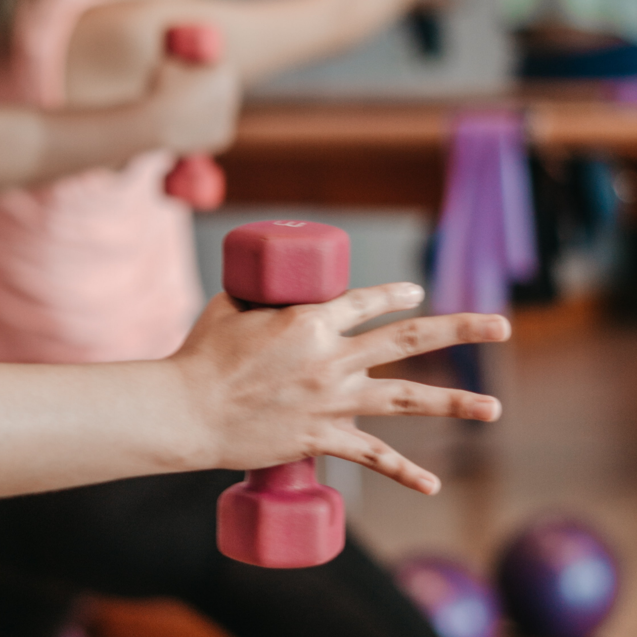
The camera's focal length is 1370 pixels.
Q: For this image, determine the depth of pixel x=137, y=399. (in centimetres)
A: 66.3 centimeters
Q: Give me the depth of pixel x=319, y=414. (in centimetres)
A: 66.4 centimeters
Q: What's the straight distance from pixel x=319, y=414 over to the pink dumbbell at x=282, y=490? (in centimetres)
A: 6.0 centimeters
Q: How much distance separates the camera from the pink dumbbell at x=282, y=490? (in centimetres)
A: 70.4 centimeters
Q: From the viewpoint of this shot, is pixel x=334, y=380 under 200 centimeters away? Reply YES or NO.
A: YES
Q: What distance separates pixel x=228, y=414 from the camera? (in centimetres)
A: 66.4 centimeters
